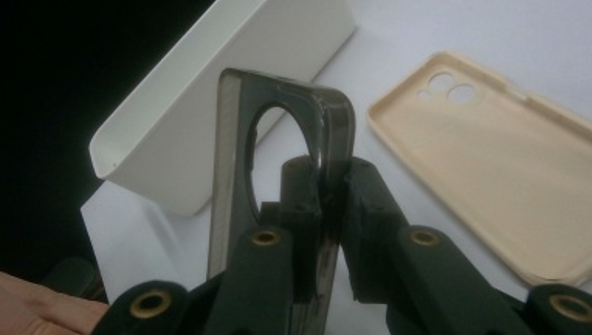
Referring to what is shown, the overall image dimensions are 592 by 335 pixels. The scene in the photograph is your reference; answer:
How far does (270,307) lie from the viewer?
53 millimetres

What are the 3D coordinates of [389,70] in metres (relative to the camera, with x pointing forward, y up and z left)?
(0.286, 0.083, -0.080)

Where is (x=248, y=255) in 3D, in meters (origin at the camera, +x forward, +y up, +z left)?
(0.066, -0.017, 0.009)

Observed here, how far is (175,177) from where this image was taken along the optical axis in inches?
11.31

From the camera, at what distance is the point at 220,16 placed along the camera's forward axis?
0.349 m

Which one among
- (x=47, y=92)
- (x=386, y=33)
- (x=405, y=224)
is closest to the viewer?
(x=405, y=224)

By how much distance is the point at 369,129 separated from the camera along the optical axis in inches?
10.38

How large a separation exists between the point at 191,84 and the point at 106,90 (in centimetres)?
50.8

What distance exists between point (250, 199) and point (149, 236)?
247 mm

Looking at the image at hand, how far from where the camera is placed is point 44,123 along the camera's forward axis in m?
0.626

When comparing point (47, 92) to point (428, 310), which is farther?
point (47, 92)

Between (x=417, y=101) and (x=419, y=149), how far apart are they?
0.044 metres

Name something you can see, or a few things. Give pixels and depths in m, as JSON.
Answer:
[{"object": "beige phone case", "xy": [509, 166], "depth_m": 0.192}]

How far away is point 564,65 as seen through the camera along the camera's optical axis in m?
0.206

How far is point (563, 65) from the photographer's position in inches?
8.12

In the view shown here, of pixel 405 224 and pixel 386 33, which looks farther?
pixel 386 33

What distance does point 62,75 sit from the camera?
24.09 inches

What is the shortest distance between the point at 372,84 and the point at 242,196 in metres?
0.185
